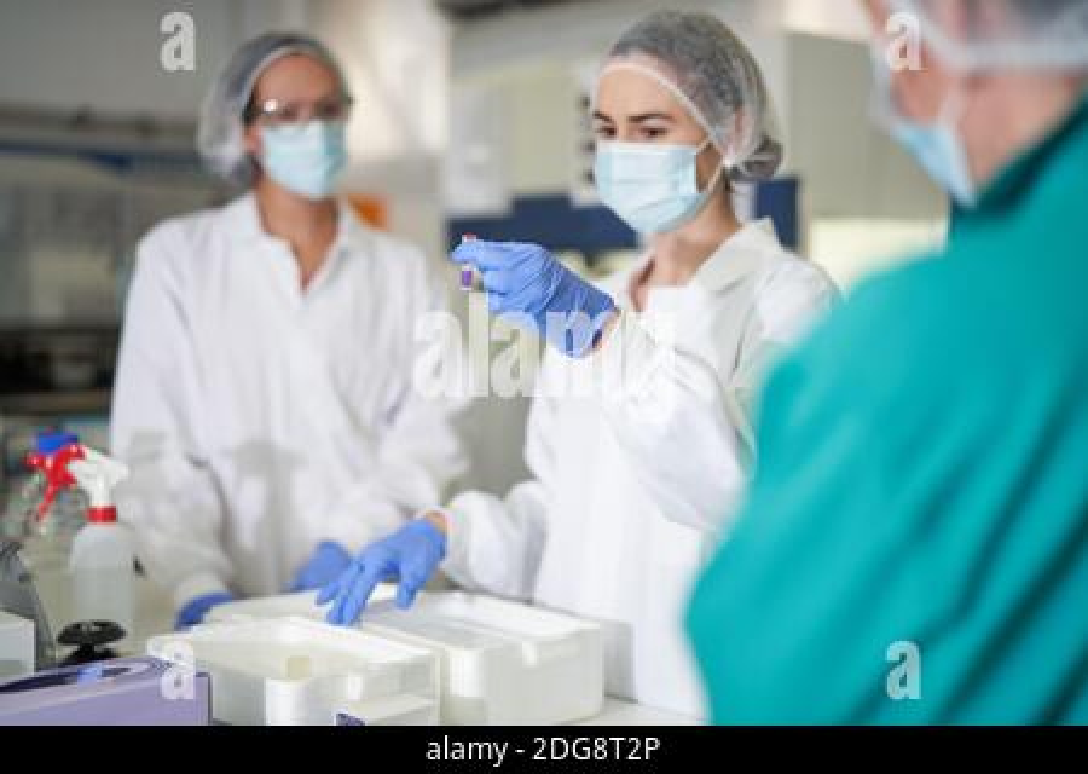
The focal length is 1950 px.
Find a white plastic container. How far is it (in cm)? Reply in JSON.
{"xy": [308, 673], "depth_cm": 190.6}
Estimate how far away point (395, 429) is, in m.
2.674
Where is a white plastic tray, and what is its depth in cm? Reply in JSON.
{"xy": [482, 654], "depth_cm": 187.9}
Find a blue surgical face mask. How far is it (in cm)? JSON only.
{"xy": [929, 139], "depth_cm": 144.7}
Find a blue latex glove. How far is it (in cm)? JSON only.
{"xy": [540, 293], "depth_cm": 185.5}
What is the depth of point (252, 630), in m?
1.960
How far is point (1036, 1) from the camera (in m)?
1.390
